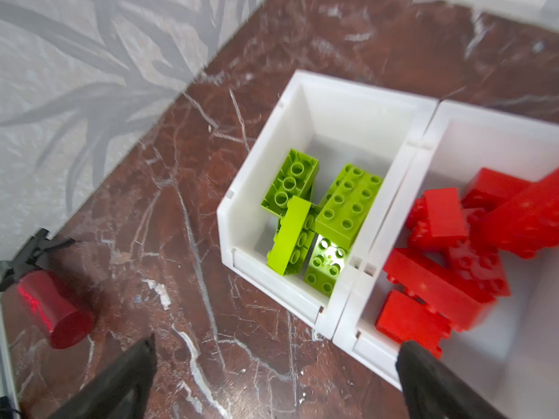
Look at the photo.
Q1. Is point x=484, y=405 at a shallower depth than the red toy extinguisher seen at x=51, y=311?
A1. Yes

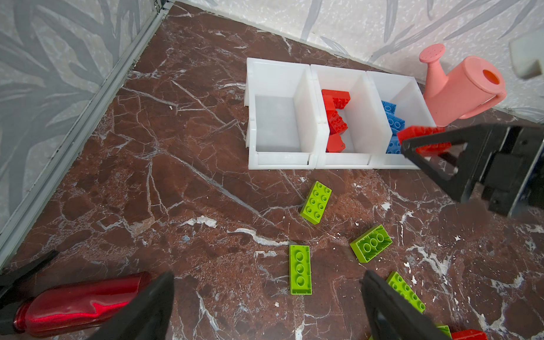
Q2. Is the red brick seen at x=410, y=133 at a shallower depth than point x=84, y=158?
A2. Yes

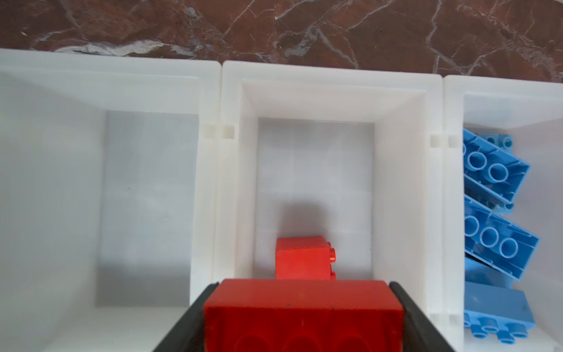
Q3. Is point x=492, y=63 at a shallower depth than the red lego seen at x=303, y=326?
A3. No

